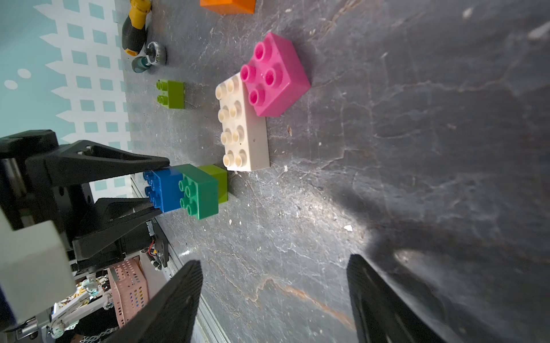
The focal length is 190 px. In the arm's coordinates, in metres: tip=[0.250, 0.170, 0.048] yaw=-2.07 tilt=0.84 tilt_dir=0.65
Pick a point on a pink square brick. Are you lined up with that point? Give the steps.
Pink square brick: pixel (273, 76)
Where the gripper would land if lowered vertically: (318, 243)
Gap right in the image ≈ -0.016 m
Gap up in the image ≈ 0.094 m
Image right, in the arm's axes = (cos(yaw), sin(yaw)) = (cos(-2.07), sin(-2.07)) = (-0.479, -0.878)
Image up, in the arm's axes = (-sin(yaw), cos(yaw)) = (0.878, -0.479)
Move = gap right * image right + gap up * image up = -0.016 * (-0.479, -0.878) + 0.094 * (0.878, -0.479) = (0.090, -0.031) m
Goal = tip + move = (0.250, 0.170) + (0.090, -0.031) = (0.340, 0.139) m
Length of the move = sqrt(0.090^2 + (-0.031)^2) = 0.095 m
Lined up (within 0.02 m)? 0.095 >= 0.02, so no
